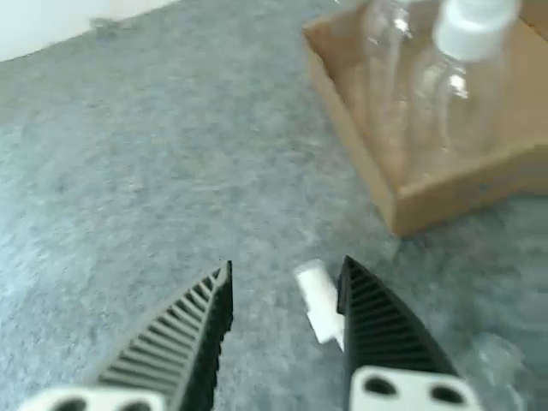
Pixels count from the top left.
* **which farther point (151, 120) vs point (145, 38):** point (145, 38)
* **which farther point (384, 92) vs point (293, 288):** point (384, 92)
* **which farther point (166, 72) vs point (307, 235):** point (166, 72)
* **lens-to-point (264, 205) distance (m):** 0.261
